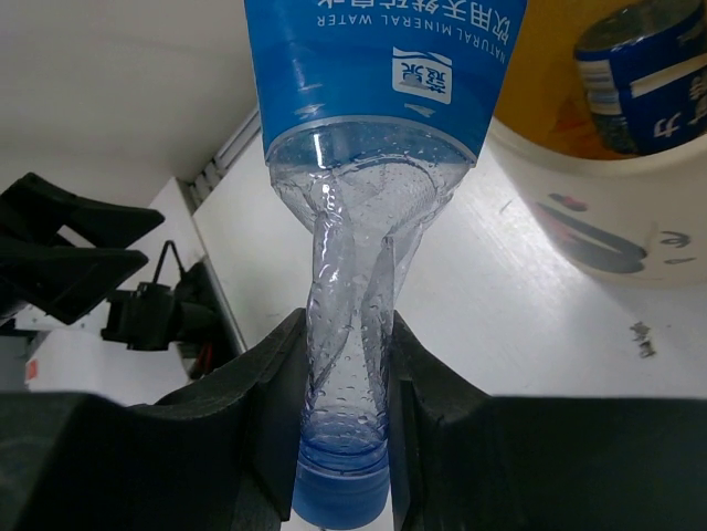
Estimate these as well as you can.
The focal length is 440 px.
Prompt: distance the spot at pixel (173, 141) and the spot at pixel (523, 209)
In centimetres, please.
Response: 56.8 centimetres

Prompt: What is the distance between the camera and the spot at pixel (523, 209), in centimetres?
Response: 43.5 centimetres

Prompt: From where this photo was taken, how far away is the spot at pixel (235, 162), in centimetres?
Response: 72.4 centimetres

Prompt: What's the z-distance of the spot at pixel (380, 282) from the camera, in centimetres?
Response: 11.6 centimetres

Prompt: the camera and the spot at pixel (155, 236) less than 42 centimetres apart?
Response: No

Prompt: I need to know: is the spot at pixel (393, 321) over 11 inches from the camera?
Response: No

